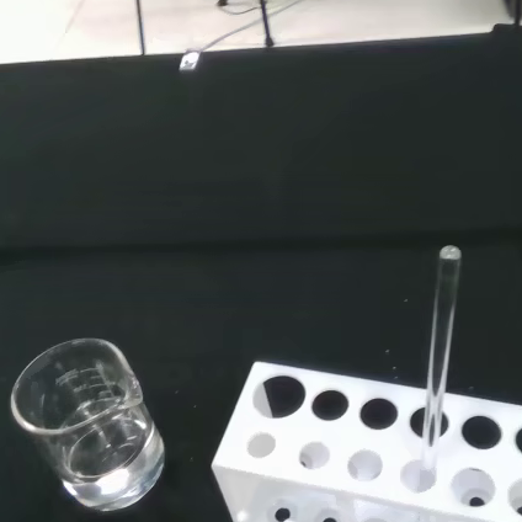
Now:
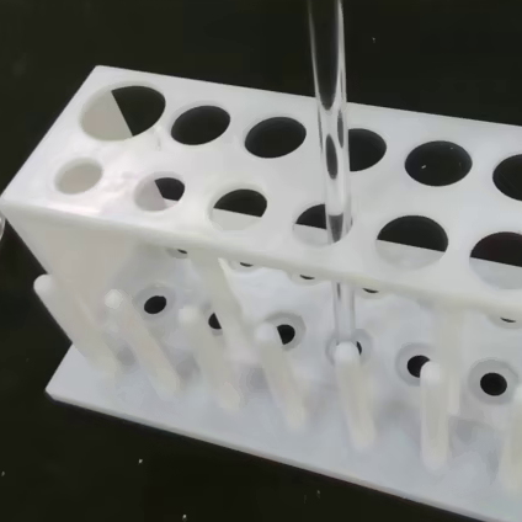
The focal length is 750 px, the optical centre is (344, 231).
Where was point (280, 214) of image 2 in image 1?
[392, 470]
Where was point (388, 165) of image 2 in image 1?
[451, 433]
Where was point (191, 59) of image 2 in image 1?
[278, 317]
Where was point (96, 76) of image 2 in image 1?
[257, 369]
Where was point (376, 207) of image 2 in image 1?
[447, 462]
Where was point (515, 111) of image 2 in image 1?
[511, 358]
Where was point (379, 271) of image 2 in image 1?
[457, 508]
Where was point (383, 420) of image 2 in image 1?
out of view
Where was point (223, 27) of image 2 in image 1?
[298, 290]
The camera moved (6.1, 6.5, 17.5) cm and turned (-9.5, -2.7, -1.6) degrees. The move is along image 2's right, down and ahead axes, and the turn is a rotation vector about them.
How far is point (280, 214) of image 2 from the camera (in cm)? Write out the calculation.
Match in image 1: (392, 470)
Lens distortion: small
With the camera's turn undone = (392, 470) rotated by (9.5, 2.7, 1.6) degrees = (420, 341)
Disparity in x = 420 - 280 = 140 px
Pixels from centre = 420 - 344 = 76 px
Depth = (focal length · move right - pixels from centre · move ahead) / disparity = (750 · 6.1 - 76 · 17.5) / 140 = (4575 - 1330) / 140 = 3245 / 140 = 23.2 cm
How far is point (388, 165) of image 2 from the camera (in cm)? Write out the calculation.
Match in image 1: (451, 433)
Lens distortion: small
With the camera's turn undone = (451, 433) rotated by (9.5, 2.7, 1.6) degrees = (480, 308)
Disparity in y = 308 - 165 = 143 px
Pixels from centre = 308 - 231 = 77 px
Depth = (focal length · move down - pixels from centre · move ahead) / disparity = (750 · 6.5 - 77 · 17.5) / 143 = (4875 - 1347.5) / 143 = 3527.5 / 143 = 24.7 cm
